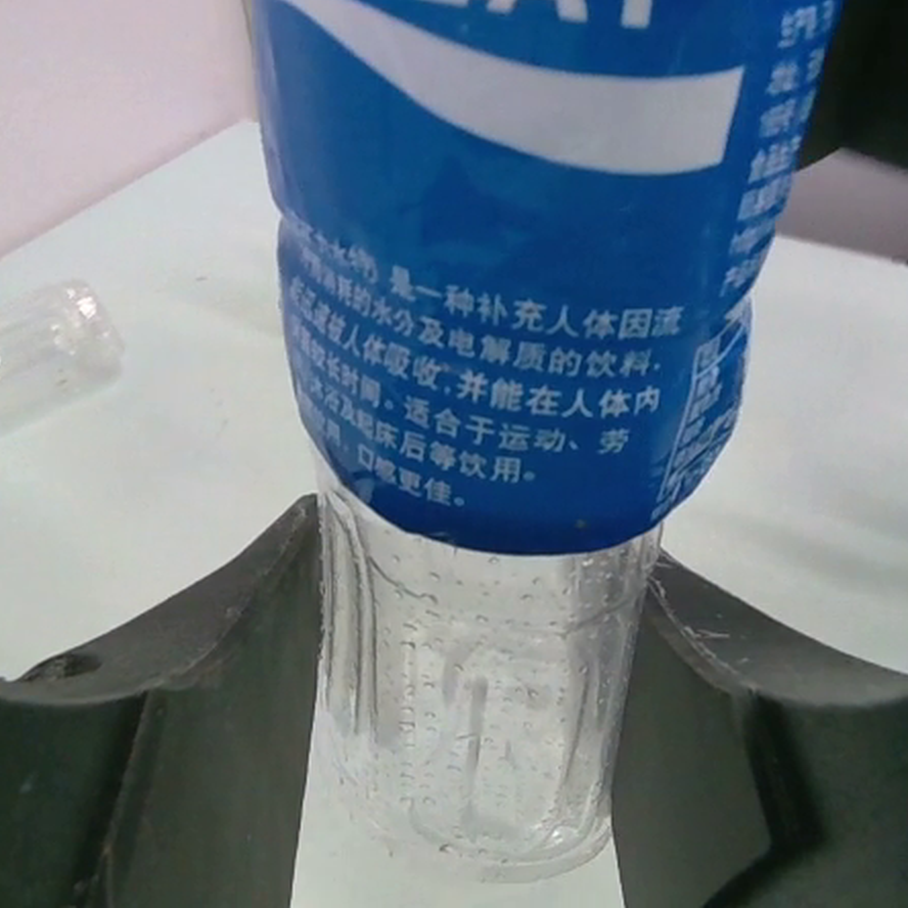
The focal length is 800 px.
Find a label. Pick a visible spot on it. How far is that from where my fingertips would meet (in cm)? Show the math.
Where the fingertips would meet: pixel (461, 518), depth ≈ 14.9 cm
Label: pixel (534, 129), depth ≈ 5.9 cm
Forward = object depth − fingertip depth = 5.9 − 14.9 = -9.0 cm
Right of the fingertips ≈ 0.7 cm
Down from the fingertips ≈ -3.9 cm
Distance = √(forward² + right² + down²) = √((-9.0)² + 0.7² + (-3.9)²) = 9.8 cm
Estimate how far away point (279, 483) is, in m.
0.46
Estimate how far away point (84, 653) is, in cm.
8.2
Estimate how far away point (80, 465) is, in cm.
47.4
